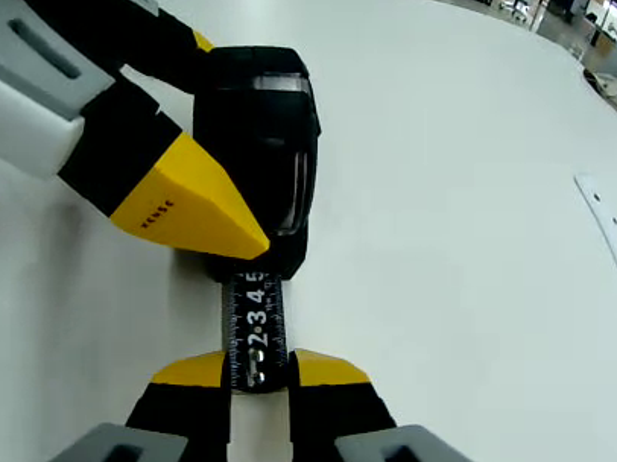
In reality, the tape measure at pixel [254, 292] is 2 centimeters wide.
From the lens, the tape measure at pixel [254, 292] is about 13 centimeters away.
